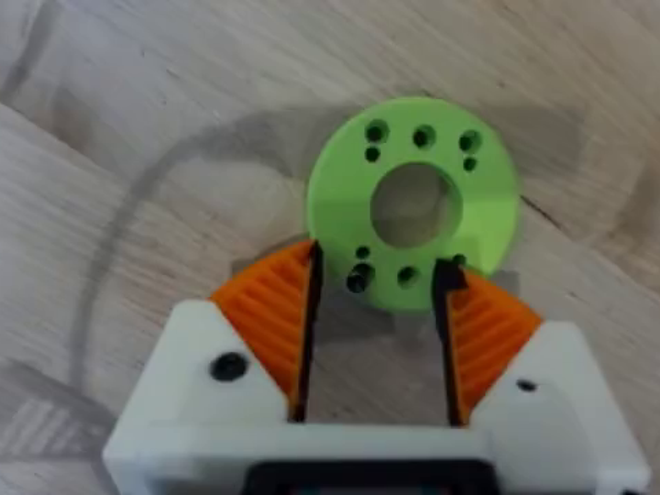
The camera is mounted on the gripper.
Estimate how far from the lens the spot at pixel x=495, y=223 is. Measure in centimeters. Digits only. 21.1
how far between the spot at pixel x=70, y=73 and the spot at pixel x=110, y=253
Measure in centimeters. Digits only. 7.4
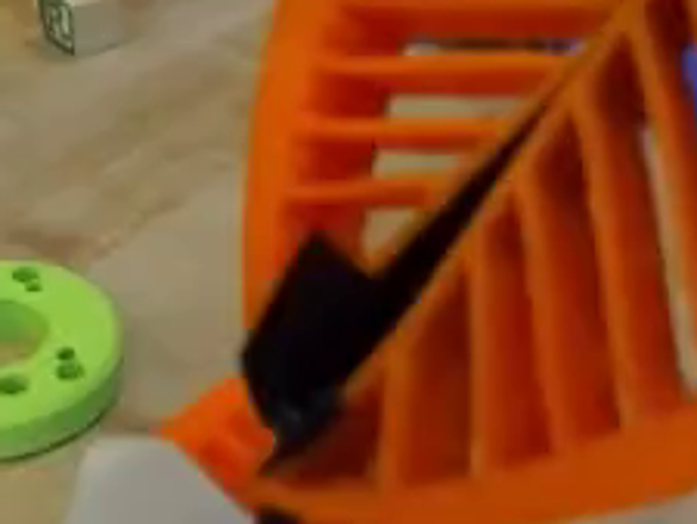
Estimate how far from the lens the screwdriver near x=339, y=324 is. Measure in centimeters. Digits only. 14.7
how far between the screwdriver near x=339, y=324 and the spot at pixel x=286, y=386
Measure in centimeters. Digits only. 1.1
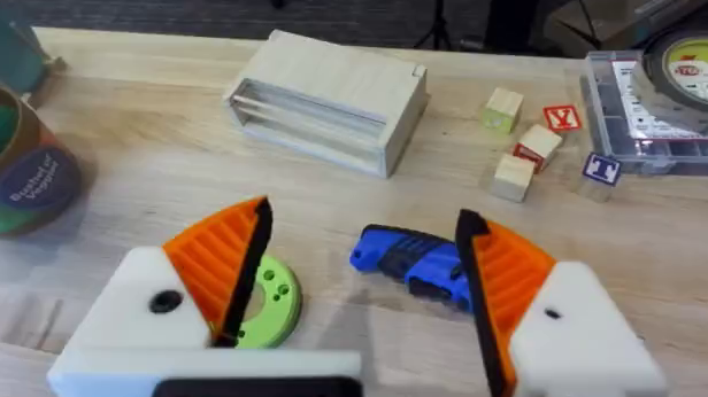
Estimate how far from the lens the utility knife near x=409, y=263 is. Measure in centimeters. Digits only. 34.4
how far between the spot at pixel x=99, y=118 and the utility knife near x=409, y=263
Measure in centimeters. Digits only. 42.2
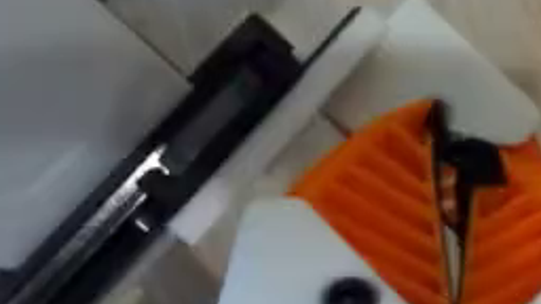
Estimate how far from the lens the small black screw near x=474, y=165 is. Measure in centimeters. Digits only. 17.6
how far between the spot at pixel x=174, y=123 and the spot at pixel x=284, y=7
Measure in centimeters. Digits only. 20.3
